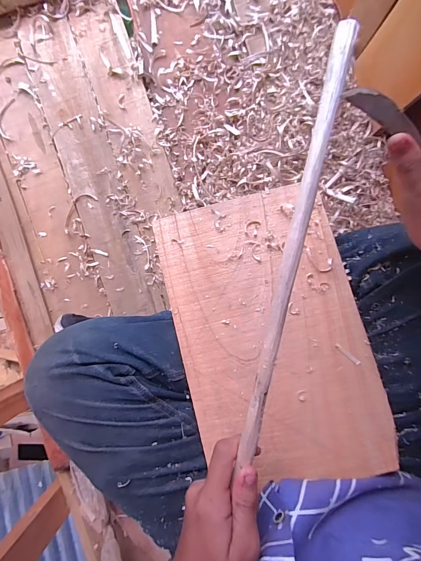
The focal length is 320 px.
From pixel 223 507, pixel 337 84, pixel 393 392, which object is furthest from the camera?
pixel 393 392

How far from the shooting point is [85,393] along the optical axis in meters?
0.327

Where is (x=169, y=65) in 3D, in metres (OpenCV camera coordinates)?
(-0.068, -0.359, 0.533)

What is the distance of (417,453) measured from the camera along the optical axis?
0.368 meters

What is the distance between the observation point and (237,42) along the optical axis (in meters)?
0.525

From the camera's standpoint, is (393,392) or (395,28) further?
(395,28)

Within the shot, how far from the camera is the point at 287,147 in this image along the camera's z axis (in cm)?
52.3

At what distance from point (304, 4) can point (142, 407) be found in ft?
2.107

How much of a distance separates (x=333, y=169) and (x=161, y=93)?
1.026 feet

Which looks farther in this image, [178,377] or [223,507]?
[178,377]

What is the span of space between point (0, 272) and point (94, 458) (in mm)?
373

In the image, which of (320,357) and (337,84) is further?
(320,357)

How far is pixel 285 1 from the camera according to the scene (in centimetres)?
51.1

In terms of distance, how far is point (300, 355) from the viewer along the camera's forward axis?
350 mm

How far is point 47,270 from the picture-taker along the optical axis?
55.9cm

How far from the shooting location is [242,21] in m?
0.521

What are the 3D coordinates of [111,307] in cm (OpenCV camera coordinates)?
(-17.3, 4.7, 56.1)

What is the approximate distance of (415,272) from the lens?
1.095 feet

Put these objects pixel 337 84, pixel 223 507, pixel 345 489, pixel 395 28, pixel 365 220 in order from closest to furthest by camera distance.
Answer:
pixel 337 84 < pixel 223 507 < pixel 345 489 < pixel 395 28 < pixel 365 220

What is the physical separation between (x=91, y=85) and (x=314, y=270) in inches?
18.97

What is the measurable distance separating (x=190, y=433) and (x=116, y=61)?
58.1cm

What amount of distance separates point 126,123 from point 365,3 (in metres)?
0.392

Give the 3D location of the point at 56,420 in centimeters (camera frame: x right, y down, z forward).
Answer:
(-16.1, 14.6, 33.3)
